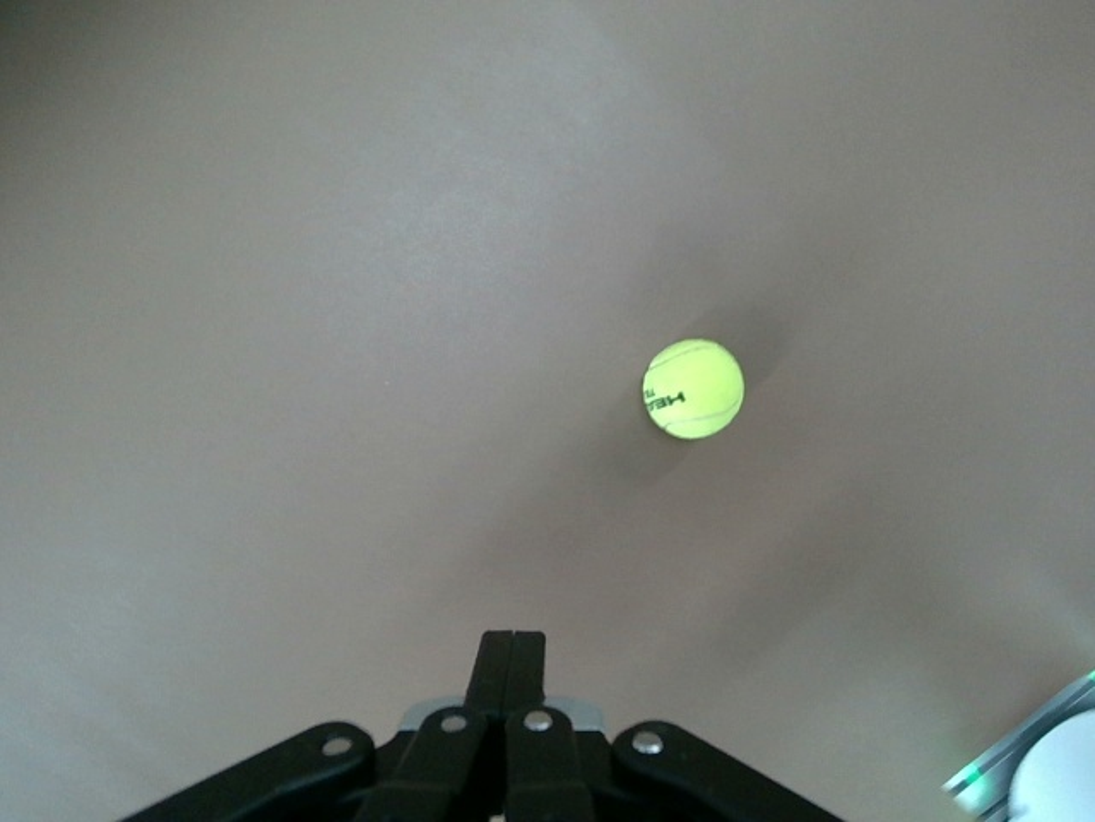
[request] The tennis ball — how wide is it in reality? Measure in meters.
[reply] 0.063 meters
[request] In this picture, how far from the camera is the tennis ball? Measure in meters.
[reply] 0.413 meters
